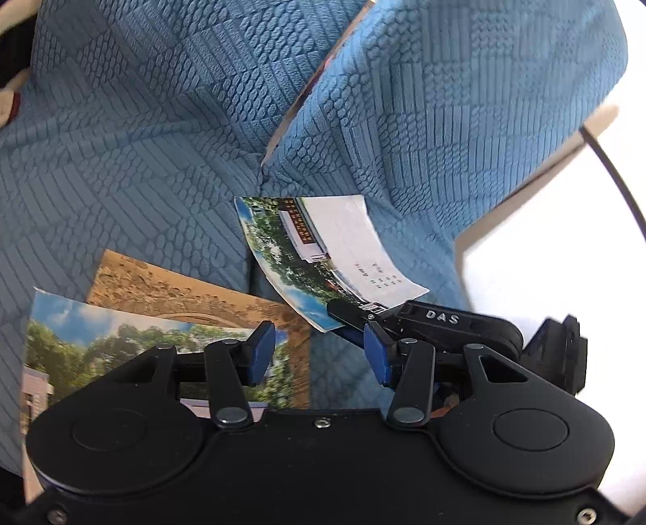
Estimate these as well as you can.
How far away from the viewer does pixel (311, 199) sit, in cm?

approximately 37.1 centimetres

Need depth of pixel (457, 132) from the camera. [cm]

approximately 33.0 centimetres

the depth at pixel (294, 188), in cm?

approximately 35.6 centimetres

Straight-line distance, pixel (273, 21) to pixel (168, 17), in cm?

approximately 11.1 centimetres

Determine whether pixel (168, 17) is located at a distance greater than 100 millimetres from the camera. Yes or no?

yes

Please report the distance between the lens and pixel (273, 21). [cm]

approximately 22.5 centimetres

